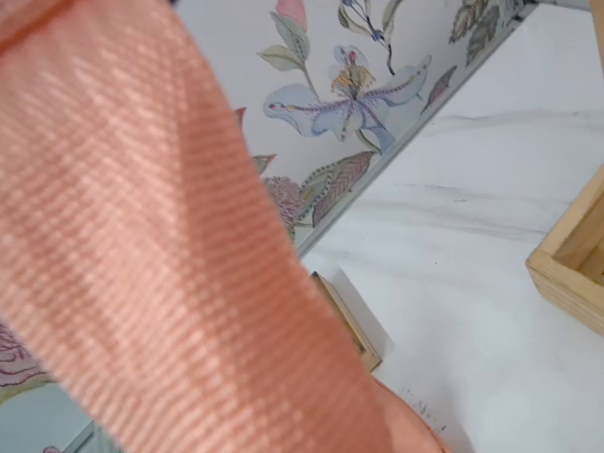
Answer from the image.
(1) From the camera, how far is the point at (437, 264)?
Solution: 42.0 cm.
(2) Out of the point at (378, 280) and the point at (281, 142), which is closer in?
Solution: The point at (378, 280).
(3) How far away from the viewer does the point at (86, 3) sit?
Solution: 6.3 cm.
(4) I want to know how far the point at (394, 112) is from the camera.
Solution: 60.4 cm.
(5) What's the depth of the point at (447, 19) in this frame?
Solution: 57.0 cm.
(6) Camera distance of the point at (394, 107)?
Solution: 60.1 cm.
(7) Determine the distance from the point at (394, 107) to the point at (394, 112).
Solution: 0.6 cm.
